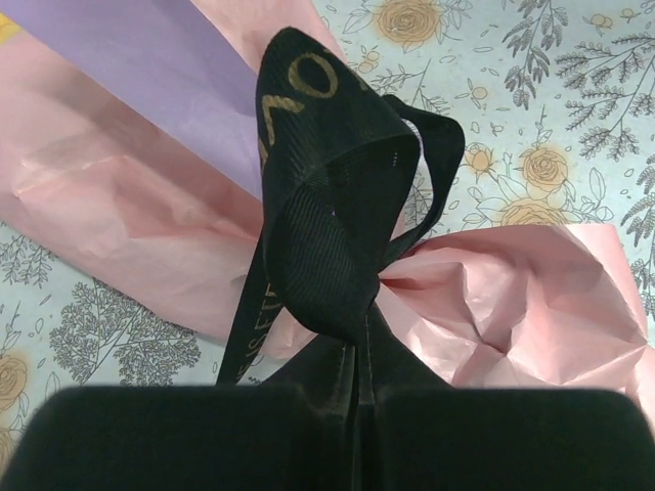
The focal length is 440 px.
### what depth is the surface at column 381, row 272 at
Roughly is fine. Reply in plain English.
Roughly 181 millimeters.

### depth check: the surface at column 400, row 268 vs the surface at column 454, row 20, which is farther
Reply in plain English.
The farther one is the surface at column 454, row 20.

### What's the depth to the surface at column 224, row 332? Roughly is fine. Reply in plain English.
Its depth is about 213 millimeters.

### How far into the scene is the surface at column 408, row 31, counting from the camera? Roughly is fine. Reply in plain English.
Roughly 299 millimeters.

